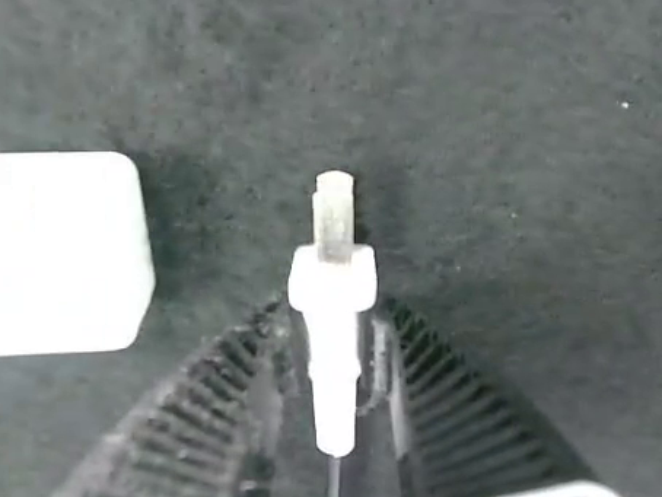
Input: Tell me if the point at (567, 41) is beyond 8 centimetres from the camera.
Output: Yes
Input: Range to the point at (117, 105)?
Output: 11.8 centimetres
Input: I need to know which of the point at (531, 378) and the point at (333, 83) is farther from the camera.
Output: The point at (531, 378)
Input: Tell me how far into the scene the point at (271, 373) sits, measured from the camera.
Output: 10.8 centimetres
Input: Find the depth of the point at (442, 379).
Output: 10.4 centimetres
